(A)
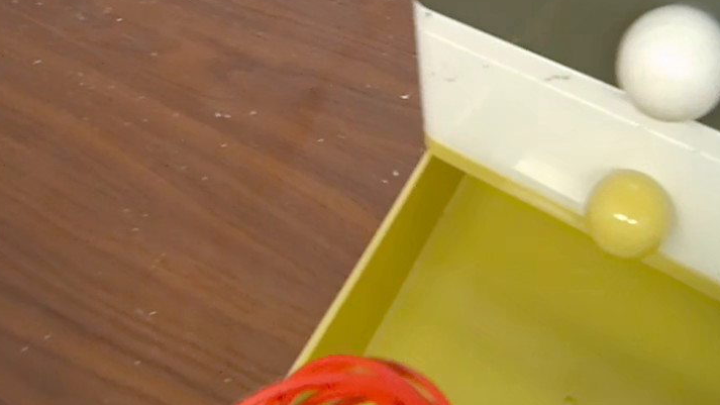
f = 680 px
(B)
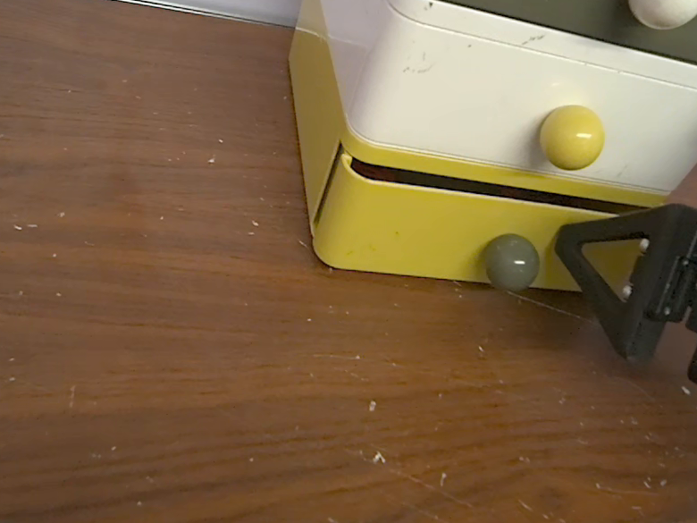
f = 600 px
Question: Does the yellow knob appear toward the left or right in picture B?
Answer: Right.

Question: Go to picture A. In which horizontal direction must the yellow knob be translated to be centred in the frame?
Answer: Left.

